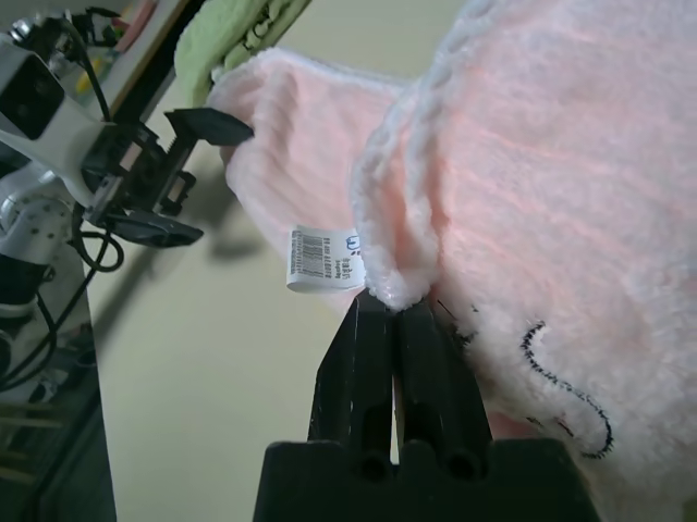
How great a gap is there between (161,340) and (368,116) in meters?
0.215

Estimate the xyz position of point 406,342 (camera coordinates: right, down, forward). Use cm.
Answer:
(1.4, 1.8, 9.6)

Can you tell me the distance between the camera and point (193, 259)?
1.098 feet

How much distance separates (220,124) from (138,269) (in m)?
0.187

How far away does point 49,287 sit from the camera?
14.24 inches

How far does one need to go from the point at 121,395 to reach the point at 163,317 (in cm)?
6.5

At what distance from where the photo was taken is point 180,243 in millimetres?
273

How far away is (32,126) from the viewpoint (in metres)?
0.260

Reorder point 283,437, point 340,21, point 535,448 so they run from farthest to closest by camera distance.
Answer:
1. point 340,21
2. point 283,437
3. point 535,448

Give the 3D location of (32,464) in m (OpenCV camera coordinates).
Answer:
(-1.485, 0.963, 2.017)

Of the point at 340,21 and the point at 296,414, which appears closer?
the point at 296,414

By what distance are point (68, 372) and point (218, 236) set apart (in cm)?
245.7

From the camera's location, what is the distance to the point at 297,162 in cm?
26.0

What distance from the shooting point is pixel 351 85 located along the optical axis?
0.250m

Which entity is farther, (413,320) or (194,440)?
(194,440)

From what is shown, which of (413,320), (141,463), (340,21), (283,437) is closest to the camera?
(413,320)

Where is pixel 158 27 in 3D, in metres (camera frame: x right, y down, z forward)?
(-0.433, -0.546, 0.985)

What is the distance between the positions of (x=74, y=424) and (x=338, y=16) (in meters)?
2.293

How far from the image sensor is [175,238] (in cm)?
26.9

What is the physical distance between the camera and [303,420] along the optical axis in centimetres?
19.3

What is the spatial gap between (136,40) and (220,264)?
3.570 feet

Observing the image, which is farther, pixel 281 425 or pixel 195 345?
pixel 195 345

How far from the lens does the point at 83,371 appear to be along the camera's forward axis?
7.158 feet
